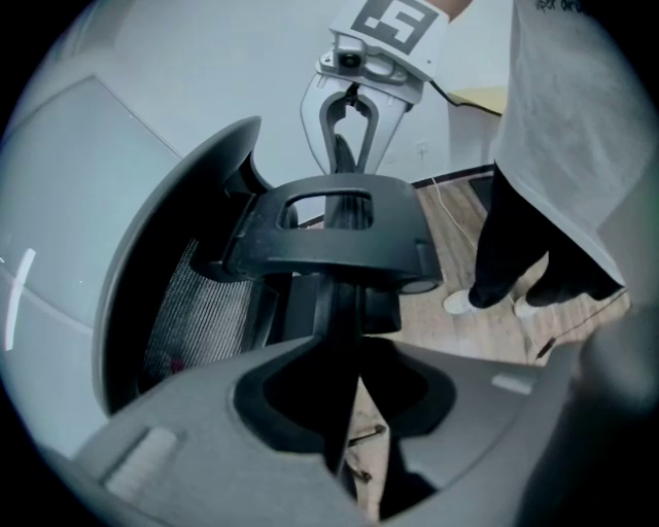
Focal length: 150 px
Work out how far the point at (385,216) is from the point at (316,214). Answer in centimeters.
~154.4 centimeters
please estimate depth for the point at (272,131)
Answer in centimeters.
~80.9 centimeters
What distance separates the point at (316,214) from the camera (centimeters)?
~155.2 centimeters
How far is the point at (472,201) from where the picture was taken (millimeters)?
~992 millimeters
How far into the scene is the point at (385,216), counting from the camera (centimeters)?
~9.4 centimeters
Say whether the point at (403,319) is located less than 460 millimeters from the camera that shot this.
no
